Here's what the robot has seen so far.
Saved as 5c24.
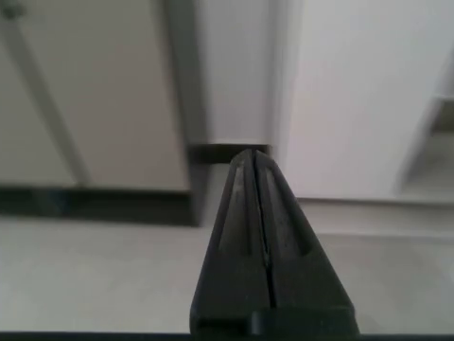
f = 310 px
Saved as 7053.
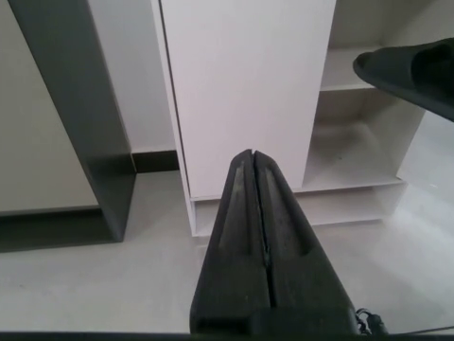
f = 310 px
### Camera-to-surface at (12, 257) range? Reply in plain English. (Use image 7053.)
It's 26.4in away.

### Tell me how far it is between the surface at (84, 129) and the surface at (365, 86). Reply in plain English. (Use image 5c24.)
18.8in or so.

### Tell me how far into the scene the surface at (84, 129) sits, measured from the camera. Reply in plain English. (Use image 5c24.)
That's 21.9in.

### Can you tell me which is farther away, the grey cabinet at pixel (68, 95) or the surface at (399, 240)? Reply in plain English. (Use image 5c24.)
The more distant is the surface at (399, 240).

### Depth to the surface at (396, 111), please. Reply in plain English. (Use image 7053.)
I'd estimate 24.9in.

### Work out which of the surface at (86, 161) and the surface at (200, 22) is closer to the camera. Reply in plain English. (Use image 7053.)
The surface at (200, 22) is nearer.

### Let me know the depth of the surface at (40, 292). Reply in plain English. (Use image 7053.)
About 24.2in.

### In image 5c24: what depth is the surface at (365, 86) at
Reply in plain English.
Approximately 18.3in.

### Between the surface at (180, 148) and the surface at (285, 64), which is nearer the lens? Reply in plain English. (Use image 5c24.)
The closer one is the surface at (285, 64).

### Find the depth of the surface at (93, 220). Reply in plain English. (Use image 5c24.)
The camera is 29.0in from the surface at (93, 220).

